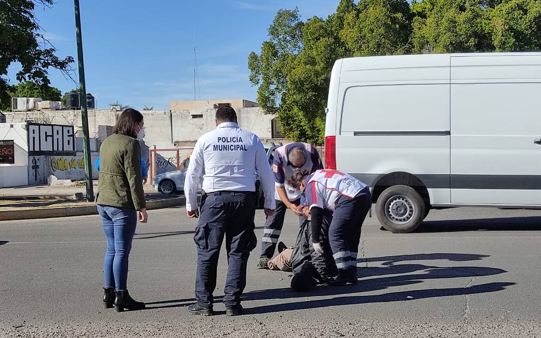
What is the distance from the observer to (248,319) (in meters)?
5.14

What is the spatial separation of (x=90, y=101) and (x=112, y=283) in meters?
45.1

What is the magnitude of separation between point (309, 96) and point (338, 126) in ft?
70.6

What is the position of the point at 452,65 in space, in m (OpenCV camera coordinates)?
(2.86, -1.62, 9.37)

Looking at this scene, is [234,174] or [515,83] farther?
[515,83]

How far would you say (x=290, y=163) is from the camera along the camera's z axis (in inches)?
260

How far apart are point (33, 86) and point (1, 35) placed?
238 centimetres

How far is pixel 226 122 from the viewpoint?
5.21m

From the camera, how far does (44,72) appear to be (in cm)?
1577

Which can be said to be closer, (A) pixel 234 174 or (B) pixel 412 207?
(A) pixel 234 174

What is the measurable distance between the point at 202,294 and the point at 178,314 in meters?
0.34

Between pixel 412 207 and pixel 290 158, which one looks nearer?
pixel 290 158

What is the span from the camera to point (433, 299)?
566 cm

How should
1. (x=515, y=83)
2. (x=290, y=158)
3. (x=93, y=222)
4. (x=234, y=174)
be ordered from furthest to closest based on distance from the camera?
(x=93, y=222), (x=515, y=83), (x=290, y=158), (x=234, y=174)

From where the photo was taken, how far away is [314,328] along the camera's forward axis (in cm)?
486

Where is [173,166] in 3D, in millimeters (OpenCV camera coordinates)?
(-4999, -110, 30781)

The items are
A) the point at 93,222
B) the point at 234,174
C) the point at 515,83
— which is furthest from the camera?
the point at 93,222

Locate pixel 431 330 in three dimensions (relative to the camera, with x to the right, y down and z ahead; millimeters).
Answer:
(1288, 1291, 4789)

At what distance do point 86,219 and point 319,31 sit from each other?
20.6m

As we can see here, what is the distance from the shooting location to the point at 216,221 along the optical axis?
5.04 m

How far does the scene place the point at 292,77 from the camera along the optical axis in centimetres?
3123

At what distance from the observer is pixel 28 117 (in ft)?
142

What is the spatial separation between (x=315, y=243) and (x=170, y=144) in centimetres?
3783
